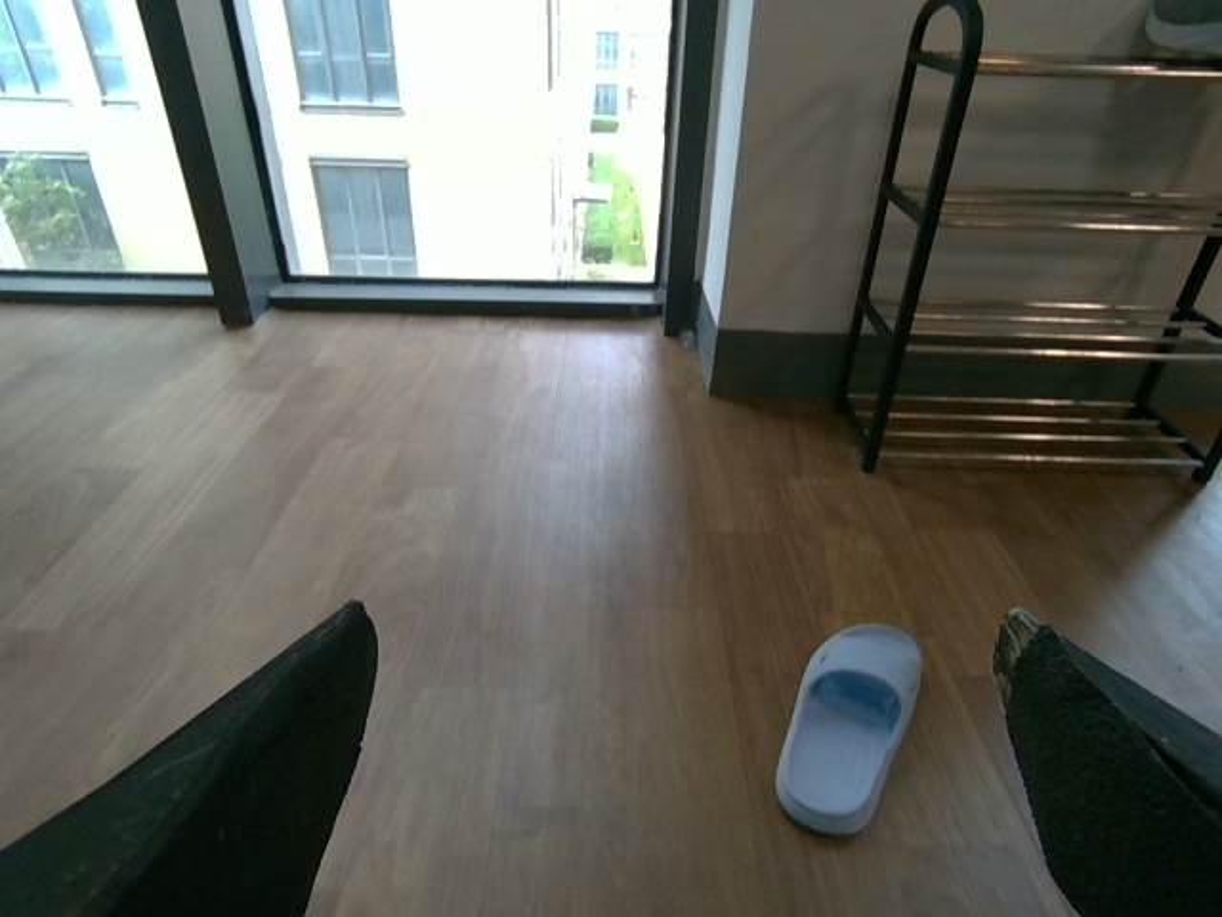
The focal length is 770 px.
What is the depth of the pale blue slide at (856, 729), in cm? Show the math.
Actual size ≈ 8.7 cm
Edge pixels: (795, 712), (898, 741)
Size in the image = √((898 - 795)² + (741 - 712)²) = 107 px
Depth = focal length × actual size / size in the image = 770 × 8.7 / 107 = 62.6 cm
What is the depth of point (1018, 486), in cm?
101.2
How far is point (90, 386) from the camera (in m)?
1.265
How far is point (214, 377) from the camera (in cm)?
130.2
